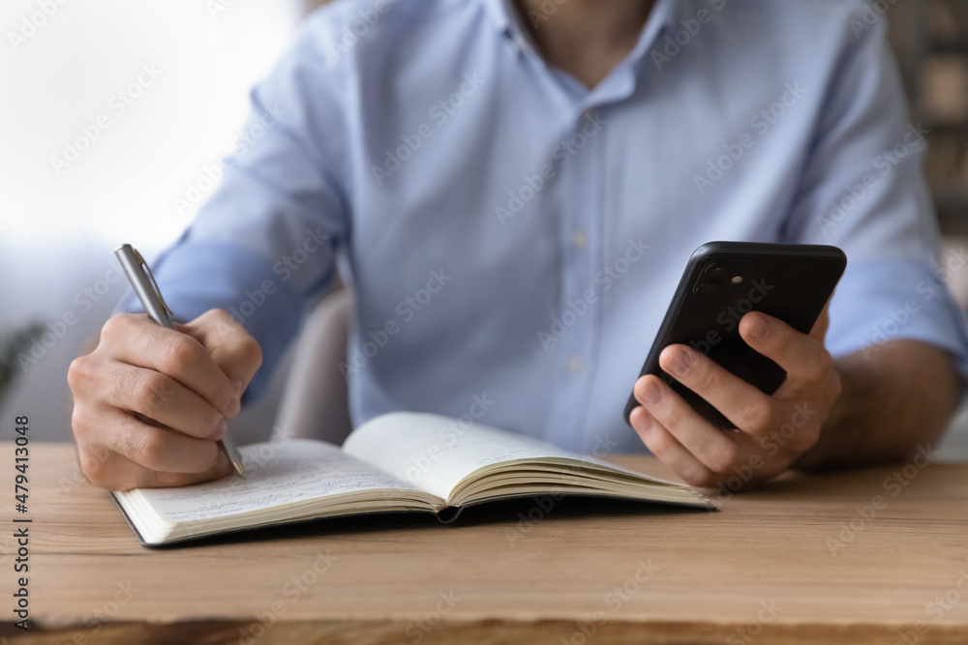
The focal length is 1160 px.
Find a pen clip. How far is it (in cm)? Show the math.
Location: (152, 279)
Edges: (133, 247), (171, 315)
Size in pixels = √((171 − 133)² + (315 − 247)²) = 78 px
Real size ≈ 4.2 cm
Depth = focal length × real size ÷ size in pixels = 1160 × 4.2 ÷ 78 = 62.5 cm
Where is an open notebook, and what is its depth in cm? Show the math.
Location: (382, 480)
Edges: (116, 499), (692, 489)
Size in pixels = √((692 − 116)² + (499 − 489)²) = 576 px
Real size ≈ 27.7 cm
Depth = focal length × real size ÷ size in pixels = 1160 × 27.7 ÷ 576 = 55.8 cm
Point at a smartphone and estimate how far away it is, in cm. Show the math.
Location: (738, 296)
Edges: (625, 404), (827, 246)
Size in pixels = √((827 − 625)² + (404 − 246)²) = 256 px
Real size ≈ 12.8 cm
Depth = focal length × real size ÷ size in pixels = 1160 × 12.8 ÷ 256 = 58.0 cm
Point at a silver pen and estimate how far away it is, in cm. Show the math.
Location: (161, 317)
Edges: (124, 244), (244, 476)
Size in pixels = √((244 − 124)² + (476 − 244)²) = 261 px
Real size ≈ 13.8 cm
Depth = focal length × real size ÷ size in pixels = 1160 × 13.8 ÷ 261 = 61.3 cm
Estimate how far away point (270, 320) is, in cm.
84.7
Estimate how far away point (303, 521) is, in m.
0.532
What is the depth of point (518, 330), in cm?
91.1
